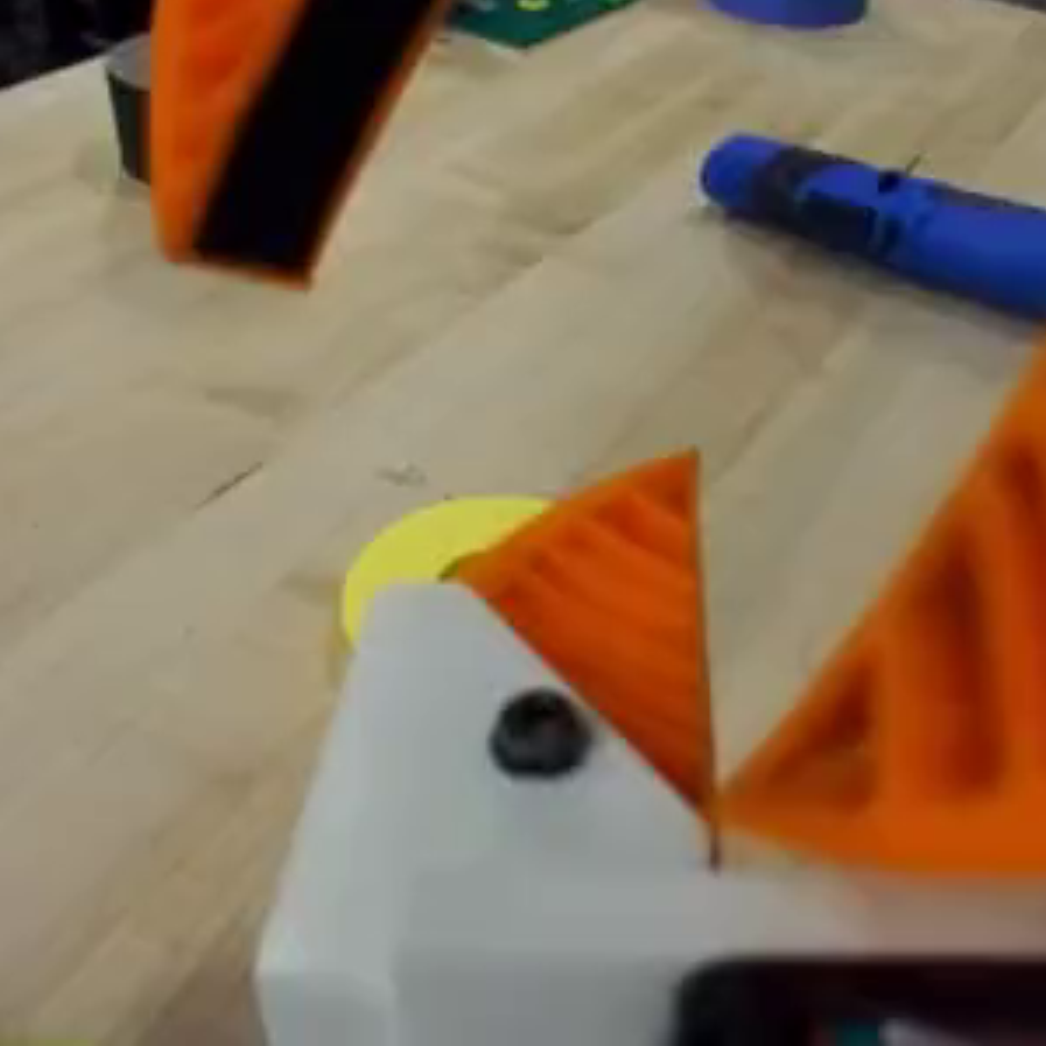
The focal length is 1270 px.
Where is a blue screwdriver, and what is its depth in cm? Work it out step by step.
Pixel: (1002, 253)
Endpoints: (882, 269), (912, 175)
Apparent span = sqrt((912 - 882)^2 + (269 - 175)^2) = 99 px
Actual span: about 4.4 cm
Depth = focal length * actual span / apparent span = 1270 * 4.4 / 99 = 56.4 cm
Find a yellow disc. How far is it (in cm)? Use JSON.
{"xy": [456, 526], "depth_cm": 39.2}
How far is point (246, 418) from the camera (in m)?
0.451
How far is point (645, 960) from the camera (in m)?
0.083
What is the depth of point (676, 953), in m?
0.083
